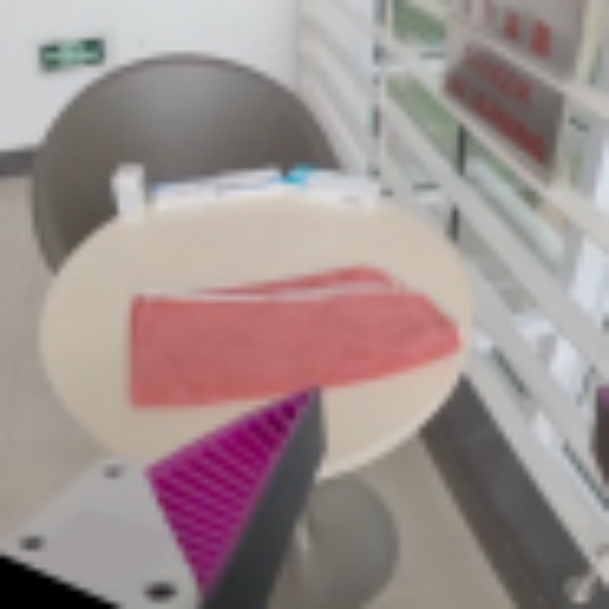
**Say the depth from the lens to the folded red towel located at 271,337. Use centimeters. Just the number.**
66.3

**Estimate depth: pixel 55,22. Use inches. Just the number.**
88.9

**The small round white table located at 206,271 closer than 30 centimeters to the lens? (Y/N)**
N

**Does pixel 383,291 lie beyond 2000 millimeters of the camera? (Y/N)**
N

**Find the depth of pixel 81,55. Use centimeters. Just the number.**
239.2

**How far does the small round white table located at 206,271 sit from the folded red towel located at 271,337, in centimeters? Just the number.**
18.2

